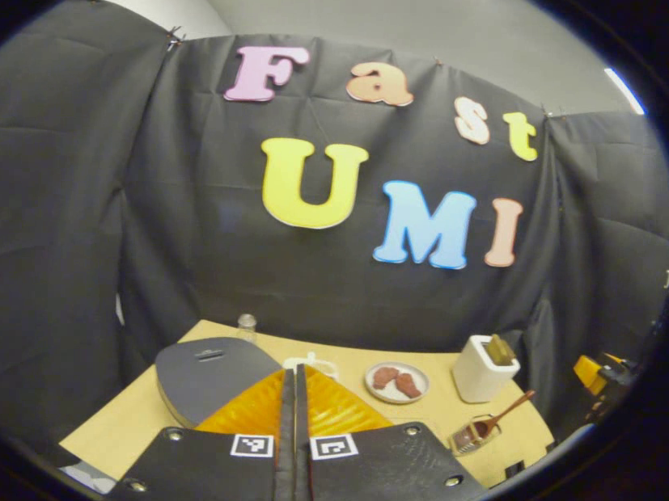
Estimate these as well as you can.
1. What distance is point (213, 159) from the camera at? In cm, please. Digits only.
81.5
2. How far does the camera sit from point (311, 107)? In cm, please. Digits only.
81.8
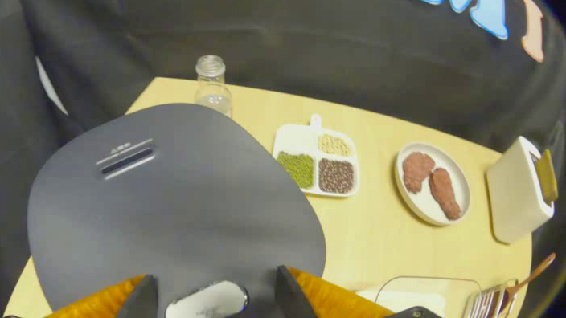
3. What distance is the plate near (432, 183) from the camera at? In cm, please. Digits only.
51.1
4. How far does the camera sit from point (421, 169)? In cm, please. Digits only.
53.3
